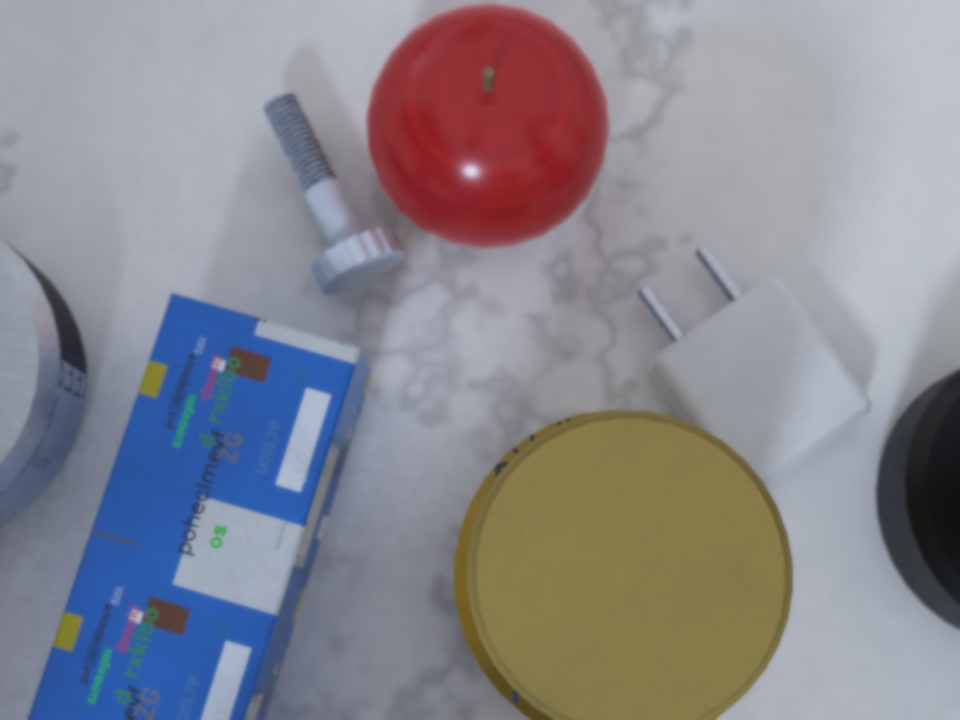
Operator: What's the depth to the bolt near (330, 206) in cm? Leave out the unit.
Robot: 38.8
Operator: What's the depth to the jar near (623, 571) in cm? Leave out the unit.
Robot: 27.6
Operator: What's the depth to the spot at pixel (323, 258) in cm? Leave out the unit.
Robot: 38.3
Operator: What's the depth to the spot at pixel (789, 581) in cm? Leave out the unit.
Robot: 27.7
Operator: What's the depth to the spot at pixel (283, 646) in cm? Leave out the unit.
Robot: 37.5
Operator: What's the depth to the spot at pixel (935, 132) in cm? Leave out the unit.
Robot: 41.0
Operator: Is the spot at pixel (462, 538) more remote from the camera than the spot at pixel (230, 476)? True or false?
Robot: false
